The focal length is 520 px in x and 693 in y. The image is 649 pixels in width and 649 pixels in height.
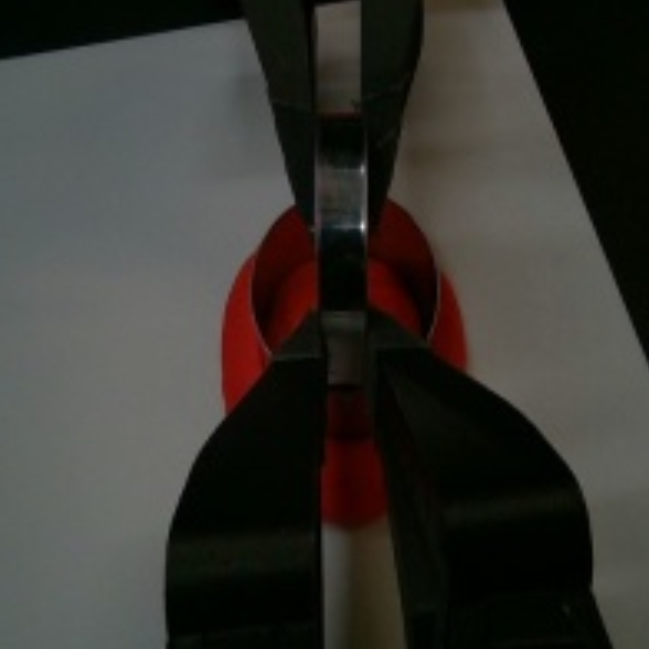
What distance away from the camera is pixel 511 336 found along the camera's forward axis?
17.7 cm

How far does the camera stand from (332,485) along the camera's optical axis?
0.158 m

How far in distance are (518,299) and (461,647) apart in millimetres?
126

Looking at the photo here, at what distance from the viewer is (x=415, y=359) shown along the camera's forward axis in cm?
12.0

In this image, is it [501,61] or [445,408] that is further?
[501,61]

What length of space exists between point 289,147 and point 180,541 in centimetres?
10.7

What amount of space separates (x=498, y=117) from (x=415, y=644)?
16.1 cm

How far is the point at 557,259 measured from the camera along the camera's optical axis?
0.186m

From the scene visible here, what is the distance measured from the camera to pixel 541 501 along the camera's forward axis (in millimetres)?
74

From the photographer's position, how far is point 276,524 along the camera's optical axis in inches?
2.93

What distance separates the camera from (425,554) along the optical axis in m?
0.111

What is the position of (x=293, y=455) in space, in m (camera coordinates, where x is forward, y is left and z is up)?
(0.090, 0.005, -0.017)

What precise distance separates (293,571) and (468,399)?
4.8cm

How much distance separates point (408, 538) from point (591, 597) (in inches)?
1.81

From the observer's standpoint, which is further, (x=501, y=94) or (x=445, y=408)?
(x=501, y=94)

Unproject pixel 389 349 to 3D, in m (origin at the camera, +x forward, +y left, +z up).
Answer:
(0.124, -0.016, -0.004)

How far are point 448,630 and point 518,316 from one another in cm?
12.0

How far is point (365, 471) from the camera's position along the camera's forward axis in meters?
0.157

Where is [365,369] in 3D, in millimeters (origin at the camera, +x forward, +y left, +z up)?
(131, -10, -8)

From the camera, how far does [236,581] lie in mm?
71
